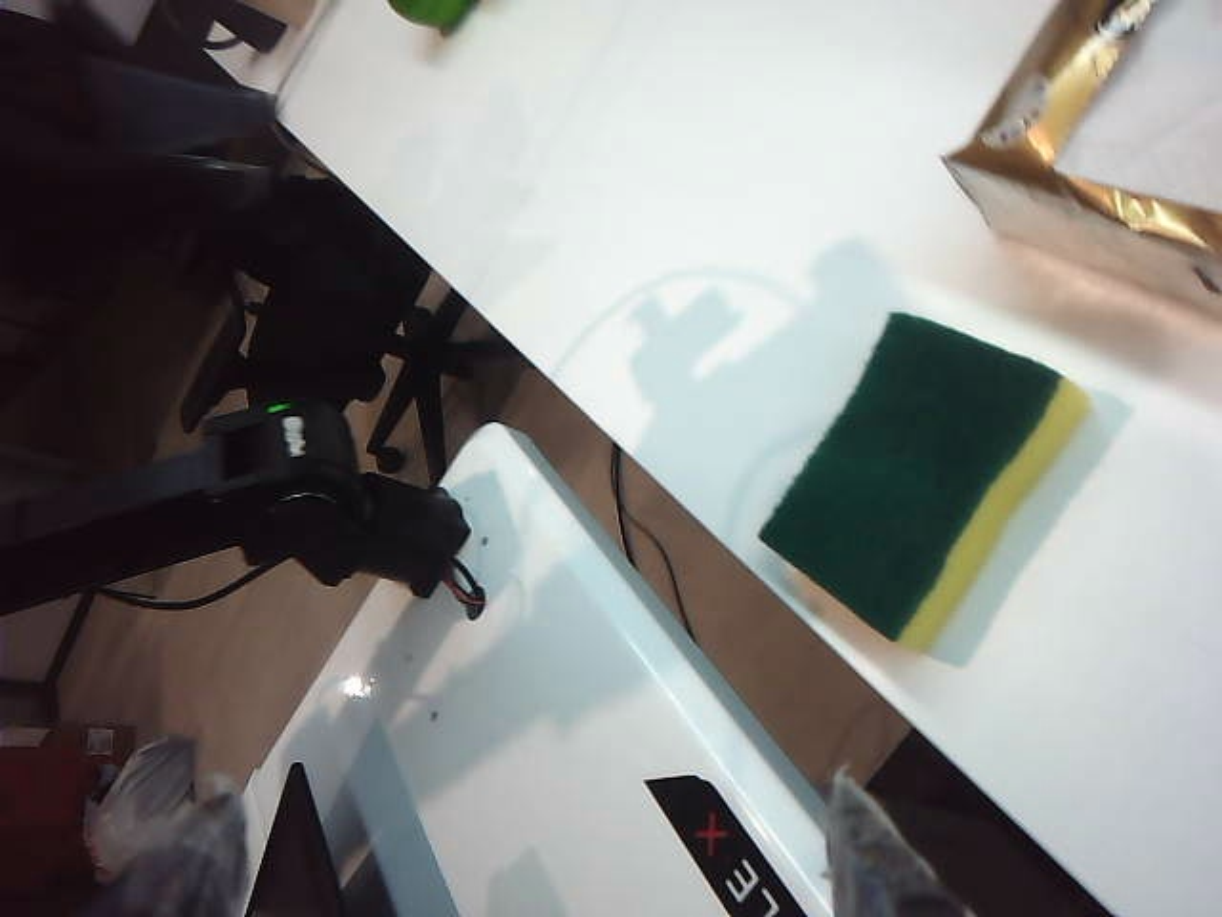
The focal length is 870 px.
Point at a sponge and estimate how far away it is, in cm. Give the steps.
Pixel: (951, 425)
Edges: (835, 595), (999, 348)
Size in pixels = √((999 − 835)² + (595 − 348)²) = 296 px
Physical size ≈ 10.0 cm
Depth = focal length × physical size / size in pixels = 870 × 10.0 / 296 = 29.4 cm
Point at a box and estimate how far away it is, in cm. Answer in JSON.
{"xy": [1152, 239], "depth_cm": 24.5}
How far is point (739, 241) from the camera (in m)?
0.44
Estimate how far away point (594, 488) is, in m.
1.68
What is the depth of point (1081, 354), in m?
0.30
